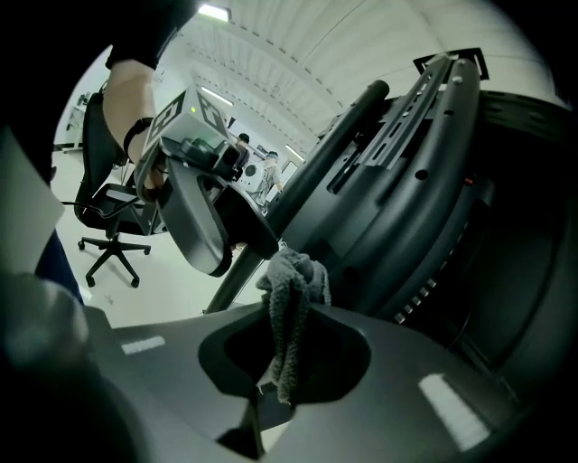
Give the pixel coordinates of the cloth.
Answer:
(294, 277)

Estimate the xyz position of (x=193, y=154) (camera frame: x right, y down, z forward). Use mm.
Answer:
(-82, -67, 93)

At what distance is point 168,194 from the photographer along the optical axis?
0.238 ft

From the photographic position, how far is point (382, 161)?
0.543 ft

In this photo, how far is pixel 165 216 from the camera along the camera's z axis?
7.5cm

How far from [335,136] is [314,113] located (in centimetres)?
319.9

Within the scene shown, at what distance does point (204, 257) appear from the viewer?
74 mm

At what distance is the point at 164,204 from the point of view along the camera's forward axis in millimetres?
74

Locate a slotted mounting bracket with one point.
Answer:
(406, 127)

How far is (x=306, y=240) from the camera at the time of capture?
314 mm

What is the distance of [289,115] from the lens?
9.561ft

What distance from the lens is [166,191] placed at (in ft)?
0.239

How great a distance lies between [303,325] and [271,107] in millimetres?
4203

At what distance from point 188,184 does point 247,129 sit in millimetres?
5695

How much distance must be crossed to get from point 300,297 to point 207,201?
9.2 cm

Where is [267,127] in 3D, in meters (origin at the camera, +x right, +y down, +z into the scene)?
(-0.784, -3.753, 4.139)

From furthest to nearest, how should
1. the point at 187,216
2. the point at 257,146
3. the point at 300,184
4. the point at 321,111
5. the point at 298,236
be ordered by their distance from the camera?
the point at 257,146 > the point at 321,111 > the point at 298,236 > the point at 300,184 > the point at 187,216

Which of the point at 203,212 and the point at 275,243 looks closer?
the point at 203,212

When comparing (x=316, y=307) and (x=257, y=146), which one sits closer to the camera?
(x=316, y=307)
